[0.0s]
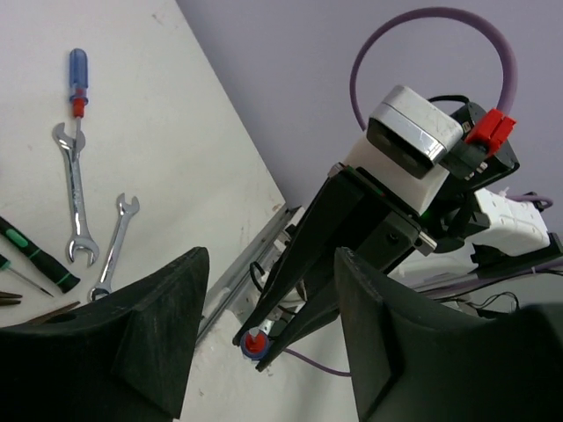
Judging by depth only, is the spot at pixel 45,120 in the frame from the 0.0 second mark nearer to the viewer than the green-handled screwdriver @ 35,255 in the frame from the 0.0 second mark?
No

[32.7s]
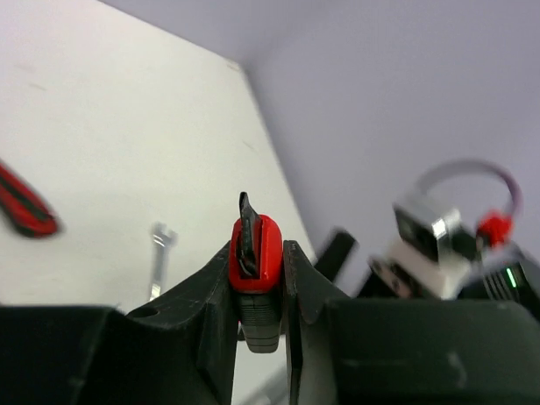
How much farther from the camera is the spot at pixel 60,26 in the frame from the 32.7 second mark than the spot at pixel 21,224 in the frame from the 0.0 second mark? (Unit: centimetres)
18.9 cm

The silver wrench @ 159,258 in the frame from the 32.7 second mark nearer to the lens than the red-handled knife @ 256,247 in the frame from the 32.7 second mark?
No

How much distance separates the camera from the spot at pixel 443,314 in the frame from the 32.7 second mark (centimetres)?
~3.3 cm

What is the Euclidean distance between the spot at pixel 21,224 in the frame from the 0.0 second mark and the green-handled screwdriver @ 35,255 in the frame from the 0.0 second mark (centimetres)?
~3.5 cm

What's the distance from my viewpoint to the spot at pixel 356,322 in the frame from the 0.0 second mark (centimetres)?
~9.9 cm

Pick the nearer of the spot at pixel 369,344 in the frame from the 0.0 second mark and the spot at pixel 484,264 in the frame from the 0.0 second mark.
The spot at pixel 369,344 in the frame from the 0.0 second mark

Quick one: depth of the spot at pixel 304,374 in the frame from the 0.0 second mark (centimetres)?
~62.8 cm

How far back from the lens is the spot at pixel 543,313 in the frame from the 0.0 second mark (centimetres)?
~3.4 cm

